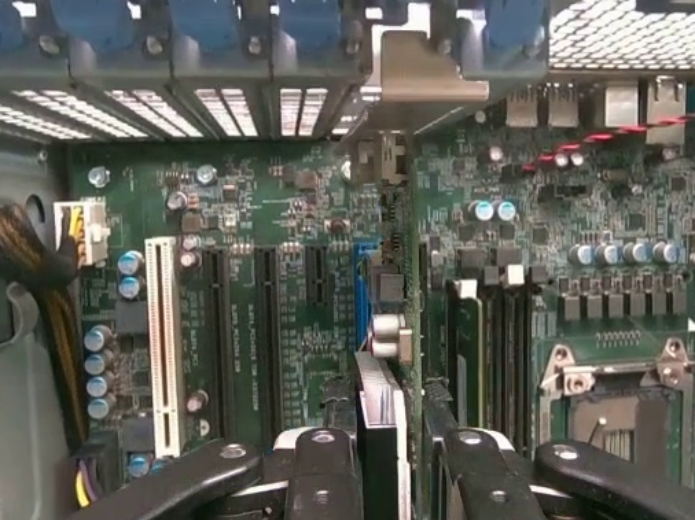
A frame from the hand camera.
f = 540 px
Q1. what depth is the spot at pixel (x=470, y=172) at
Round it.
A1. 0.23 m from the camera.

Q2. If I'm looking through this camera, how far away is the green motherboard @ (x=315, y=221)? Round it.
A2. Roughly 0.22 m.

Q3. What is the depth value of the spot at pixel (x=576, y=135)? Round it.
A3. The spot at pixel (x=576, y=135) sits about 0.23 m away.

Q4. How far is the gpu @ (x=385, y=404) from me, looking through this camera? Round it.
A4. Roughly 0.13 m.

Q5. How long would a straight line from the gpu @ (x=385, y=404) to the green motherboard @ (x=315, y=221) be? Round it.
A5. approx 0.11 m

